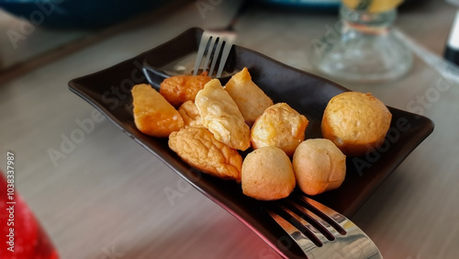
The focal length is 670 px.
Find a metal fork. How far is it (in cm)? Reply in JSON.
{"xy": [214, 51], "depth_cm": 47.2}
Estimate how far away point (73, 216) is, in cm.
40.3
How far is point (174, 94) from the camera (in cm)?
44.4
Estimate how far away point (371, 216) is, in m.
0.40
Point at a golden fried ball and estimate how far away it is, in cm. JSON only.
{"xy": [355, 122], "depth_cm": 39.4}
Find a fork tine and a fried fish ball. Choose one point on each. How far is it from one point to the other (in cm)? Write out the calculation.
Fork tine: pixel (200, 51), depth ≈ 47.2 cm
Fried fish ball: pixel (207, 152), depth ≈ 38.9 cm
Gap in the image plane ≈ 6.9 cm
Depth gap = 47.2 - 38.9 = 8.3 cm
Total distance = sqrt(gap in the image plane^2 + depth gap^2) = sqrt(6.9^2 + 8.3^2) = 10.8 cm
